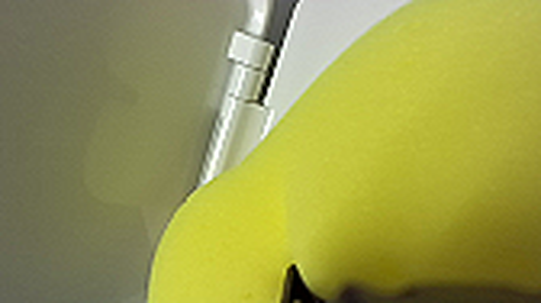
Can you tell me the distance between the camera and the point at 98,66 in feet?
0.553

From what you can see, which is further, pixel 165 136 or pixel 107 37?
pixel 165 136

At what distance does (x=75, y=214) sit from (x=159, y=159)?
66 millimetres

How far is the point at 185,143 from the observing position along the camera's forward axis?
0.216 metres

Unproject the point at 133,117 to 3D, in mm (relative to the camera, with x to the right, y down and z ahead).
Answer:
(-87, -24, 189)

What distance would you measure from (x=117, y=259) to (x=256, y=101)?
16.7 cm

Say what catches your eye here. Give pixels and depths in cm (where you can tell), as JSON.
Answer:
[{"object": "sponge", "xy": [388, 162]}, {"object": "slim metal rod", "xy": [239, 85], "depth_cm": 20.5}]

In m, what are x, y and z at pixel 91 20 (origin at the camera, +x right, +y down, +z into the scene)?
(-0.097, -0.076, 0.159)

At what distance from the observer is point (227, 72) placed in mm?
210

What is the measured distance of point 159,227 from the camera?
0.233m

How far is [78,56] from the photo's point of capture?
162 mm

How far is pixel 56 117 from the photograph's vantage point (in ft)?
0.549

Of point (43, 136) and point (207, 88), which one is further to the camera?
point (207, 88)

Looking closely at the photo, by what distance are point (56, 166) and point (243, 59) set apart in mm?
141

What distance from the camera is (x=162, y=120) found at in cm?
19.9

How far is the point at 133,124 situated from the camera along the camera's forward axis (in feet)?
0.625
